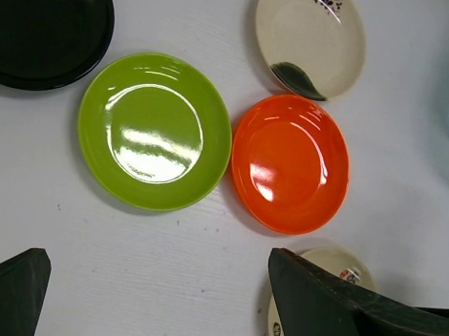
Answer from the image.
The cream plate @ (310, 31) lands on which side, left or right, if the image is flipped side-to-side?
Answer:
Left.
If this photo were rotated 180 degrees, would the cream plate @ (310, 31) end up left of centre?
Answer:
Yes.
